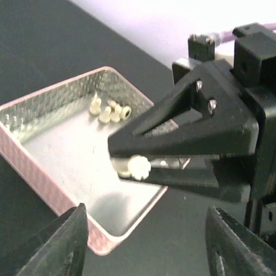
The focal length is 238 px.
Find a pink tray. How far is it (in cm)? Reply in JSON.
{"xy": [42, 174], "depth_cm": 20.8}
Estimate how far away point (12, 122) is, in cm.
25.3
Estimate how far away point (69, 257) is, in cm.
7.8
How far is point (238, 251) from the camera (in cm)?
6.2
